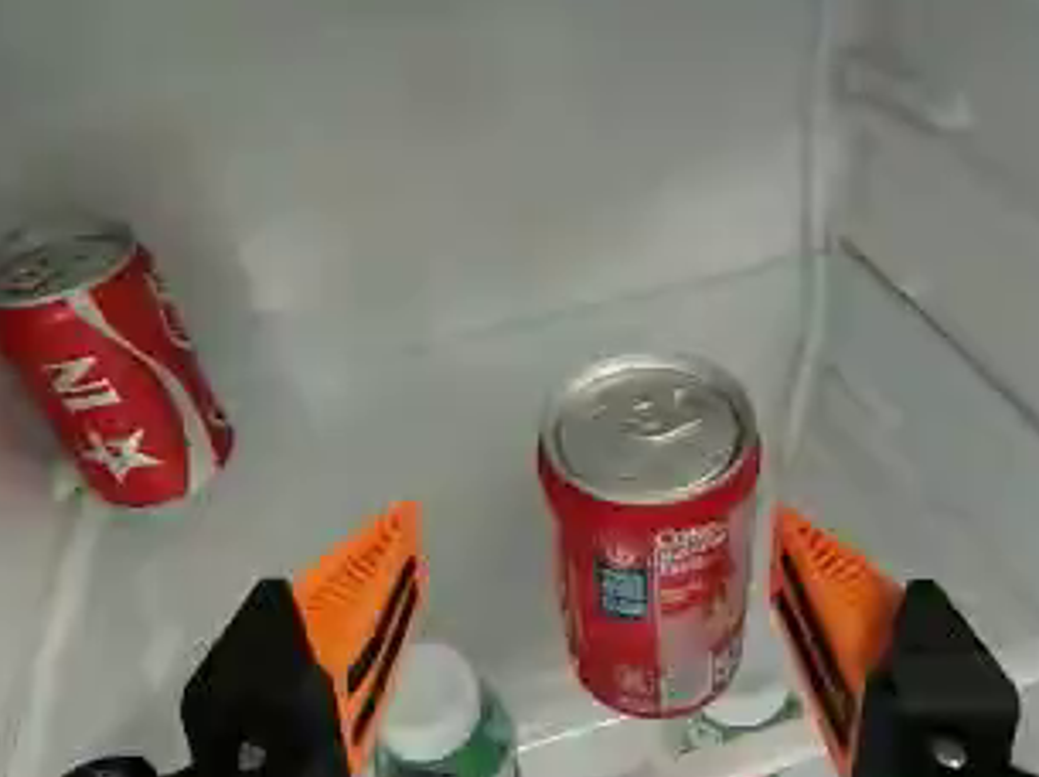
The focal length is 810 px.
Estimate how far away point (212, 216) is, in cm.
36.7
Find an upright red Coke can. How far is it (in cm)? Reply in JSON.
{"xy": [655, 570], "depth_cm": 20.0}
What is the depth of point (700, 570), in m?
0.20
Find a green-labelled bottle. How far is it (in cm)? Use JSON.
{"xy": [441, 741], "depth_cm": 29.5}
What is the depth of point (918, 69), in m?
0.36
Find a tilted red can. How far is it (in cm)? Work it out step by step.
Location: (107, 366)
Opposite edges: (26, 233), (197, 489)
Span in the image = √((197 − 26)² + (489 − 233)²) = 308 px
Physical span ≈ 11.3 cm
Distance = focal length × physical span ÷ span in the image = 810 × 11.3 ÷ 308 = 29.7 cm
